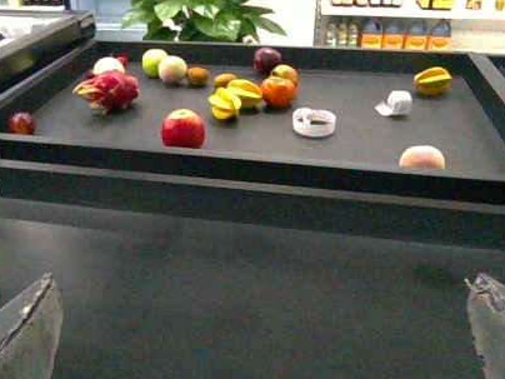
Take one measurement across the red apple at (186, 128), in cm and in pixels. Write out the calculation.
True size: about 8.9 cm
Edge pixels: (161, 128), (204, 128)
Size in pixels = 204 - 161 = 43 px
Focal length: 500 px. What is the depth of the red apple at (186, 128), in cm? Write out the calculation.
Depth = focal length * true size / size in pixels = 500 * 8.9 / 43 = 103.5 cm
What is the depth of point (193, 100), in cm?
127.8
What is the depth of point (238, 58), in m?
1.529
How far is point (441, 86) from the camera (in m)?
1.259
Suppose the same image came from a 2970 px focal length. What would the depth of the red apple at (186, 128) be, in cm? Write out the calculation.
Depth = focal length * true size / size in pixels = 2970 * 8.9 / 43 = 614.7 cm
